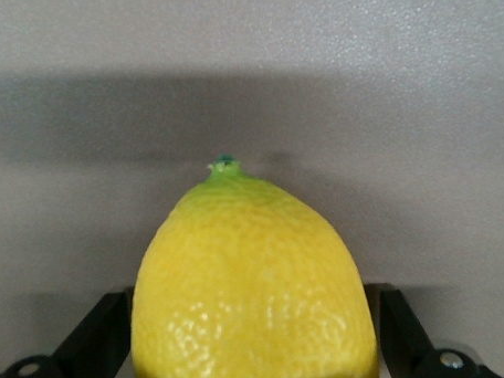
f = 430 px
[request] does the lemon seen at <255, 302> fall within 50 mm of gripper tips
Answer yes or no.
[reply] No.
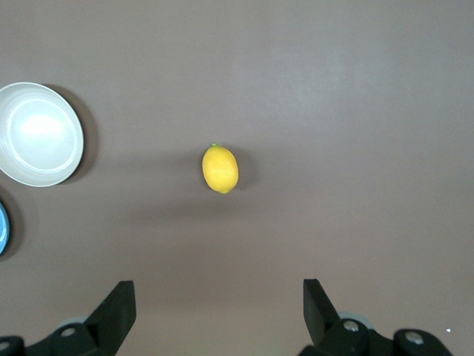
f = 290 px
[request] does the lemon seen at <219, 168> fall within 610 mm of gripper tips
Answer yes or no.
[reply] Yes.
